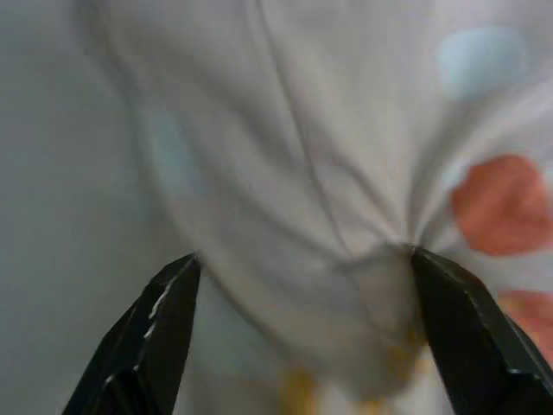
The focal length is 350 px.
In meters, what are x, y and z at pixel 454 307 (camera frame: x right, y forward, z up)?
(0.041, 0.083, -0.024)

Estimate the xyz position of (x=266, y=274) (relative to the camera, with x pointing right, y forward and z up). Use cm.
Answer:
(-0.4, 10.4, -2.0)

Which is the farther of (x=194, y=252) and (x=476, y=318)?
(x=194, y=252)

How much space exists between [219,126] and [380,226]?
0.05m

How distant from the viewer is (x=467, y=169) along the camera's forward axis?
96 mm

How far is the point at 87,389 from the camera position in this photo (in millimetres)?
63

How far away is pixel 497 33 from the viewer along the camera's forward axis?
8.9 centimetres

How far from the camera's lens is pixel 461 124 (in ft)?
0.31

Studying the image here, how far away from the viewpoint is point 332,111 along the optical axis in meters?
0.09

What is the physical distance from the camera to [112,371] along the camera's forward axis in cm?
6.5

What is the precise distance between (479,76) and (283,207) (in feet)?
0.20

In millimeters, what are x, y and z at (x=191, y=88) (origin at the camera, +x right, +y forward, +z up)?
(-23, 92, 31)

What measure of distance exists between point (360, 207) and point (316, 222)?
1.3 cm

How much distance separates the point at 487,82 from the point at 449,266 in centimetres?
4.9

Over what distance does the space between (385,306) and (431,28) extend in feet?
0.25

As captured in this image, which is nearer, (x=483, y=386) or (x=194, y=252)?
(x=483, y=386)

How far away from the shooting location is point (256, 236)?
102 mm

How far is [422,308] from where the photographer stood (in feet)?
0.33

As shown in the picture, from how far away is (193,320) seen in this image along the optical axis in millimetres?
109

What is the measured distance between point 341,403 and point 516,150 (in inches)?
3.39
